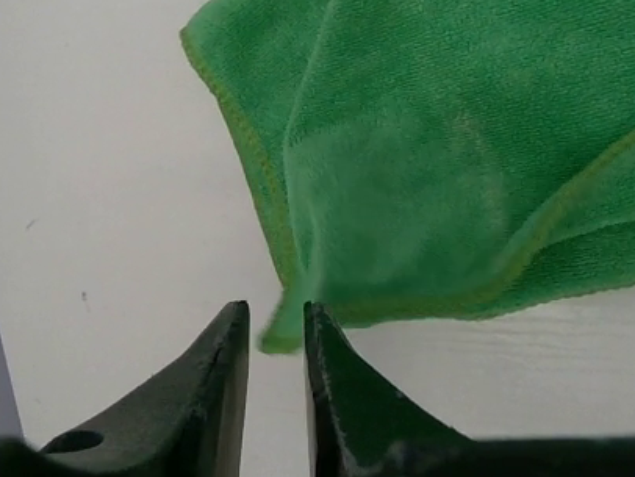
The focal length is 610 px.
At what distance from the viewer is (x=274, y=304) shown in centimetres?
24.4

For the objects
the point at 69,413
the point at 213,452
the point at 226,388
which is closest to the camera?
the point at 213,452

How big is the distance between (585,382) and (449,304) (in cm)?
4.8

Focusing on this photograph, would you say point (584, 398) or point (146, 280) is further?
point (146, 280)

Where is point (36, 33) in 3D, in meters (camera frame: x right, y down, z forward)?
(-0.131, -0.095, 0.276)

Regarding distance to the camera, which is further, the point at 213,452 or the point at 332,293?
the point at 332,293

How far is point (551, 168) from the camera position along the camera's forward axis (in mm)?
175

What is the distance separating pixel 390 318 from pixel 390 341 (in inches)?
0.42

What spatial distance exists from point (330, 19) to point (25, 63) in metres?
0.172

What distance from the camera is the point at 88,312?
0.303 m

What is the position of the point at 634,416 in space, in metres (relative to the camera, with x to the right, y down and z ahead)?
(0.096, 0.054, 0.187)

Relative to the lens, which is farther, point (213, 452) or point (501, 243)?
point (501, 243)

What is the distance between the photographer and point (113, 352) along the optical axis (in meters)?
0.301

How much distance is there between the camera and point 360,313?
217 millimetres

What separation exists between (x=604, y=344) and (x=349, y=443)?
6.92 inches

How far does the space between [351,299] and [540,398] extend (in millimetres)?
69

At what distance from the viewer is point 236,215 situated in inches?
9.56

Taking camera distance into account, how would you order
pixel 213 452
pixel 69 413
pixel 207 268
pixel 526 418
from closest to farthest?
pixel 213 452, pixel 526 418, pixel 207 268, pixel 69 413

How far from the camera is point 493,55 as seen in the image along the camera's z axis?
17.4 cm

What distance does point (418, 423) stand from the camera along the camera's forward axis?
0.079 metres

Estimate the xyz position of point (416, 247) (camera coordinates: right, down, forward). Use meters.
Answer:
(0.032, 0.003, 0.199)

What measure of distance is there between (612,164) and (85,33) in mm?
217

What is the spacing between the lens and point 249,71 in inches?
8.55
